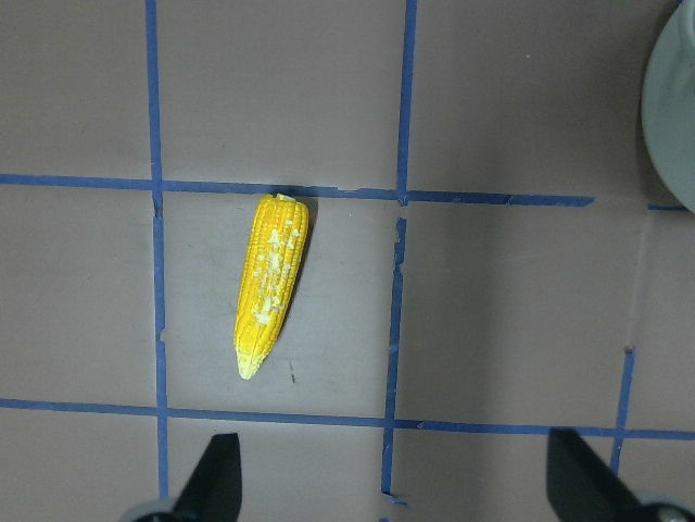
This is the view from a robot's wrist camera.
Operator: What's the grasp width for the corn located at (280, 220)? Tell me briefly.
Robot: Just about 4.8cm.
Operator: Okay, and how long is the corn located at (280, 220)? Tell me briefly.
Robot: About 18.4cm, I think.
